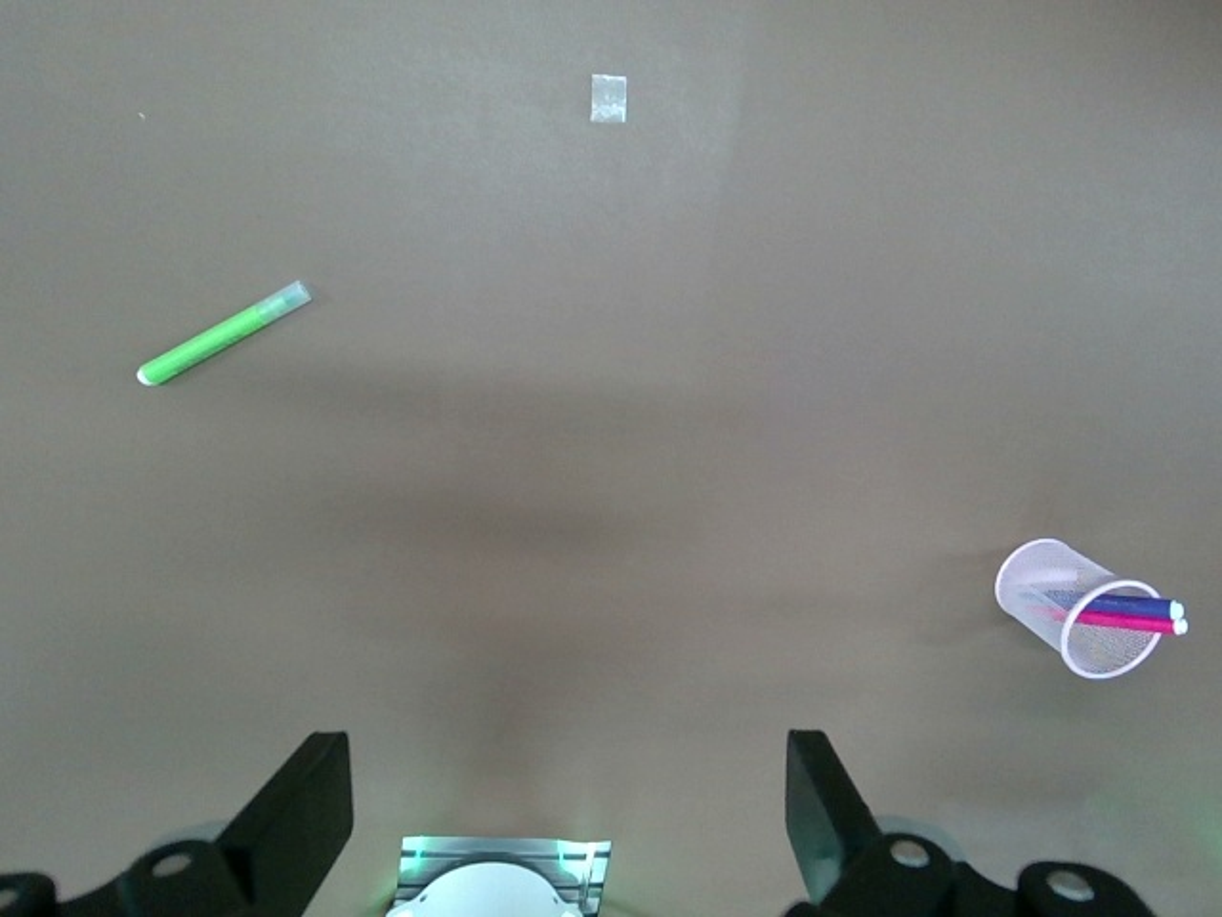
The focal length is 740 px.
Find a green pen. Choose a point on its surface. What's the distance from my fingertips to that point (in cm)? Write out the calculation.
Where the fingertips would meet: pixel (570, 746), depth ≈ 16.4 cm
Green pen: pixel (256, 316), depth ≈ 51.6 cm
Forward = object depth - fingertip depth = 51.6 - 16.4 = 35.2 cm
Right of the fingertips ≈ -24.2 cm
Down from the fingertips ≈ -16.8 cm
Total distance = √(forward² + right² + down²) = √(35.2² + (-24.2)² + (-16.8)²) = 45.9 cm
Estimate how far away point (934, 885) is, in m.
0.097
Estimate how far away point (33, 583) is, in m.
0.563
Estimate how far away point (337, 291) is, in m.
0.525
